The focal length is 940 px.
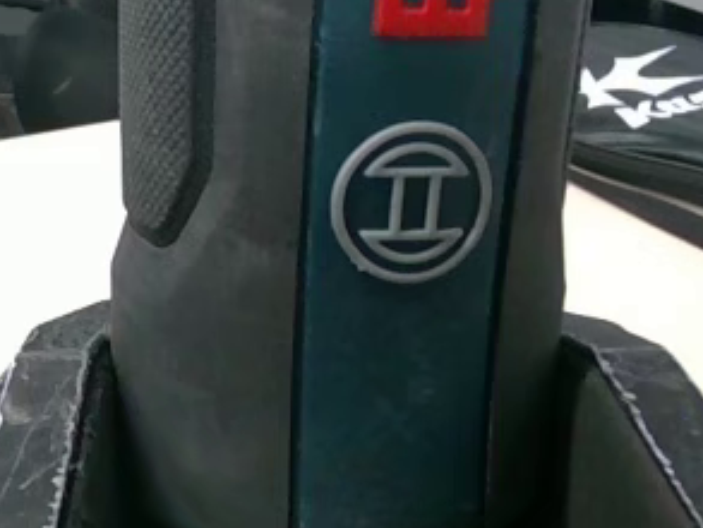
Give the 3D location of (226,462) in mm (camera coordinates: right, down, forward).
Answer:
(-9, 15, 71)

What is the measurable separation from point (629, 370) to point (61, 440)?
1.70 inches

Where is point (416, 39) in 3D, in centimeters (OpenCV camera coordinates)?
(0.4, -1.5, 6.2)

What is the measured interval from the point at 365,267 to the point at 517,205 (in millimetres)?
12

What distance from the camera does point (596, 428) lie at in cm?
7.5

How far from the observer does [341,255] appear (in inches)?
2.56

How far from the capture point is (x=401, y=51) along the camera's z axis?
62 millimetres

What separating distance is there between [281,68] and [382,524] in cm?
3.5

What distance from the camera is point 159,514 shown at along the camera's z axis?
7.5 centimetres

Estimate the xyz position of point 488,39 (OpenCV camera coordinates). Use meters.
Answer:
(0.009, -0.015, 0.064)

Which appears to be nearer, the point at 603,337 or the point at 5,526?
the point at 5,526

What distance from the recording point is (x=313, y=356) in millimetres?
67

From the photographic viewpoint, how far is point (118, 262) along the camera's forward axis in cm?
7.3

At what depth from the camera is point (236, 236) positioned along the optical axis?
0.065 meters

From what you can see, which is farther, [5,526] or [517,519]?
[517,519]

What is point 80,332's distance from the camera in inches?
3.10

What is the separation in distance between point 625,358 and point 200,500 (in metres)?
0.035

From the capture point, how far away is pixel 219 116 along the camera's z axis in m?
0.063
